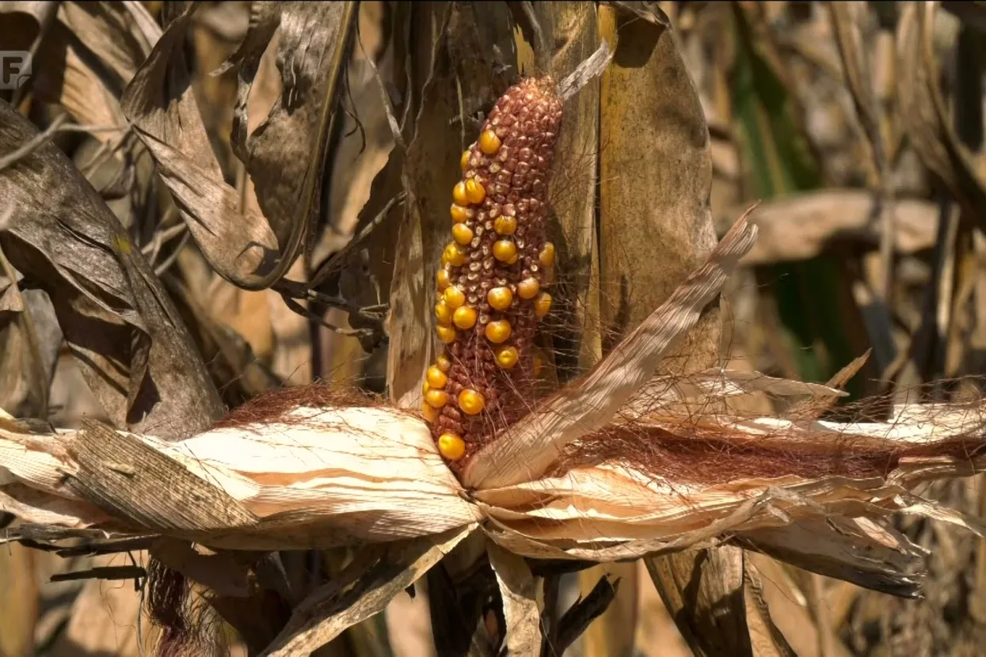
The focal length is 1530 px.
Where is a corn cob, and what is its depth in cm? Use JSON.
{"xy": [494, 275], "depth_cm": 62.7}
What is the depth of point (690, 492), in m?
0.639
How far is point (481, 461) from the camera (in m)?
0.644
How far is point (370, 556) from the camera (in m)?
0.636
